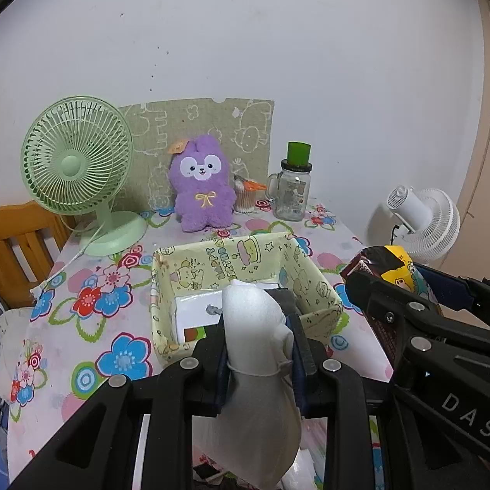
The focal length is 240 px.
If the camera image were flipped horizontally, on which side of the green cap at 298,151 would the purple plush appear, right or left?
right
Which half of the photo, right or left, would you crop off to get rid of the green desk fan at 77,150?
left
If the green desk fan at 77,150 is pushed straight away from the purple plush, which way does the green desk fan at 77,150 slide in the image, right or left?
left
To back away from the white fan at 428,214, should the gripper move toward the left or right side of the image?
left
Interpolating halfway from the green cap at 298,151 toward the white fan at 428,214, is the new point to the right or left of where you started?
right
